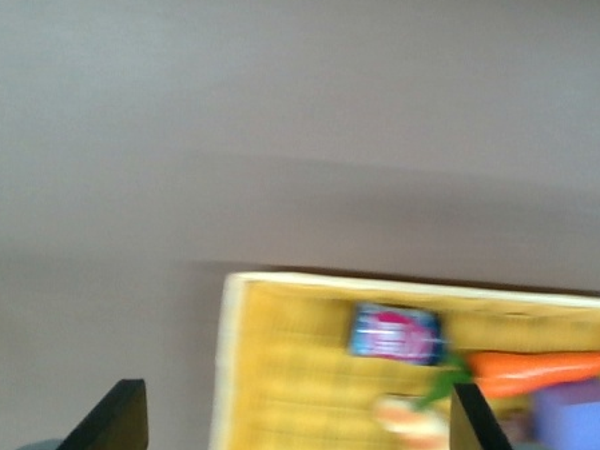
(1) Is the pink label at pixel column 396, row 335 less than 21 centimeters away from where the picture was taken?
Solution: nope
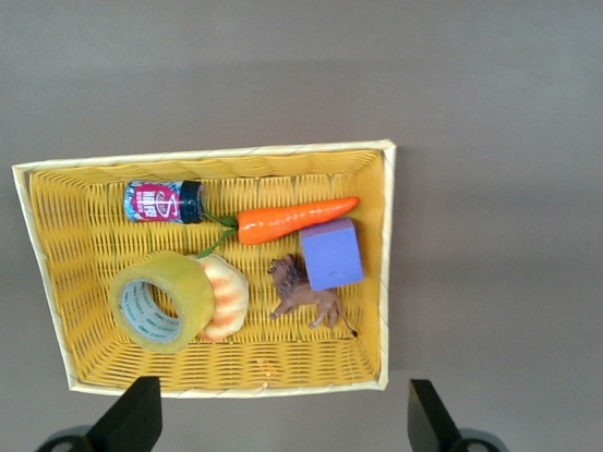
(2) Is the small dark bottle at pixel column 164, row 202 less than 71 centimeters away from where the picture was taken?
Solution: yep
